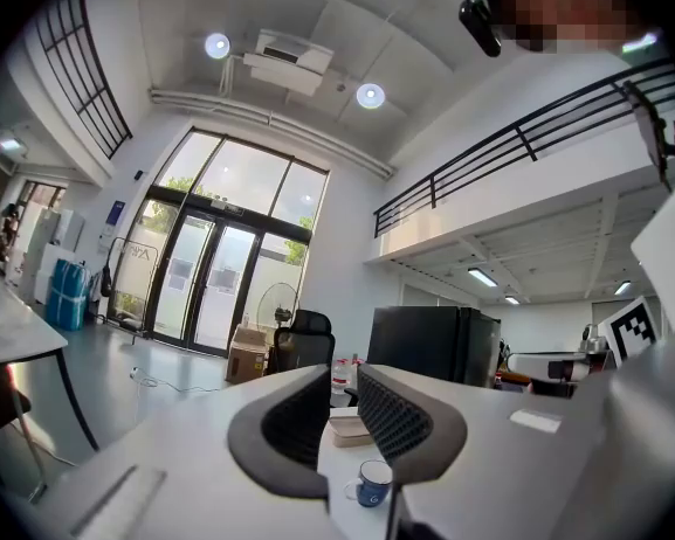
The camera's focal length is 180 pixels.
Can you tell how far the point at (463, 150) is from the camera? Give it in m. Its depth is about 2.04 meters.
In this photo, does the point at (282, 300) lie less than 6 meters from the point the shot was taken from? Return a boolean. True
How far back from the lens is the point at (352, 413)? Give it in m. I'd estimate 0.63 meters.
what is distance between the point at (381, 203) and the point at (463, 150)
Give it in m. About 2.25 meters apart.
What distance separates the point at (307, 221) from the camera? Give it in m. 3.60 meters or so.
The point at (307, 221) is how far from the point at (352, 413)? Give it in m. Approximately 3.46 meters.
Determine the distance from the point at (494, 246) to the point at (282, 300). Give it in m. Roughly 3.61 meters.
